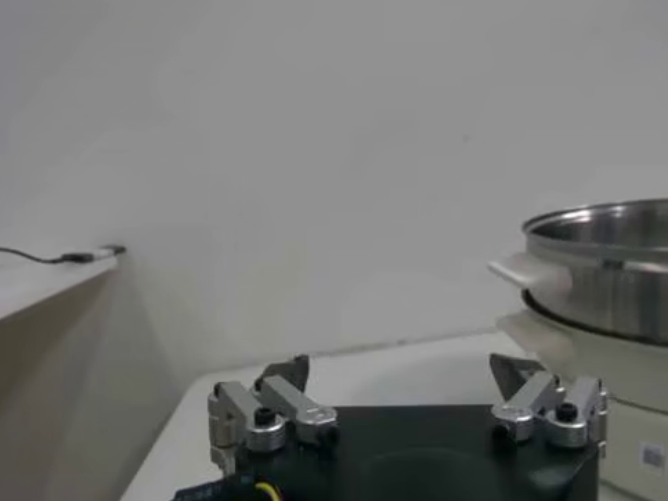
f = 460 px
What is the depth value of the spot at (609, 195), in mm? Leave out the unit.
717
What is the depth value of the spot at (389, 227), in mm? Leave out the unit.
722
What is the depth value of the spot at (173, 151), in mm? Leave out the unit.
698
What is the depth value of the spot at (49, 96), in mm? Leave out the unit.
683
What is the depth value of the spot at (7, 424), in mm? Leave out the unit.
767
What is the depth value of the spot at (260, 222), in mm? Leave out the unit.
719
